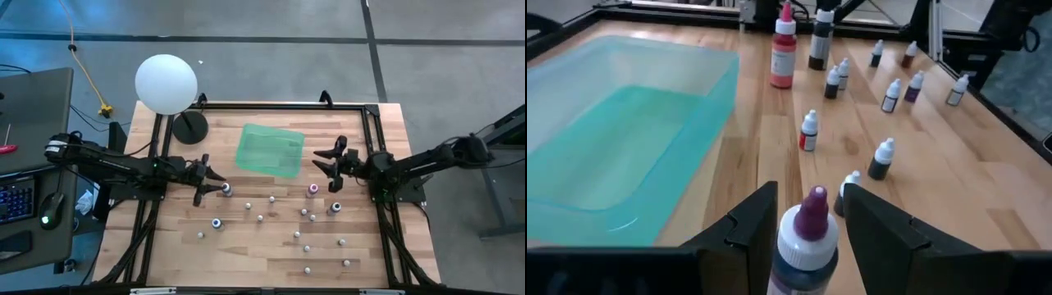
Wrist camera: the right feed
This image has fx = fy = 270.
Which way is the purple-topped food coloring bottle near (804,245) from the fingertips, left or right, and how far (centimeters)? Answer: left by 0.5
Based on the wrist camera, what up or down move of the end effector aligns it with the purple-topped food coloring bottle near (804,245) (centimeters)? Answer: down by 1.0
